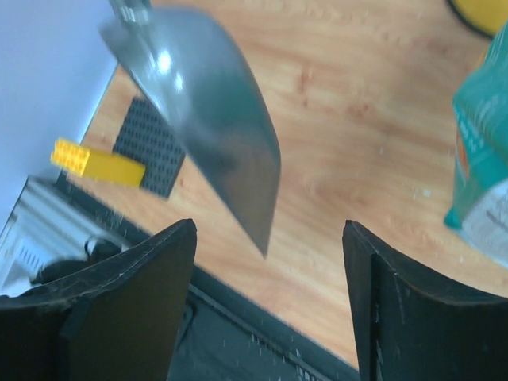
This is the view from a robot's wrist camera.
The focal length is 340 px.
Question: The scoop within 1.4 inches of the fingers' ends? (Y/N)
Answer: N

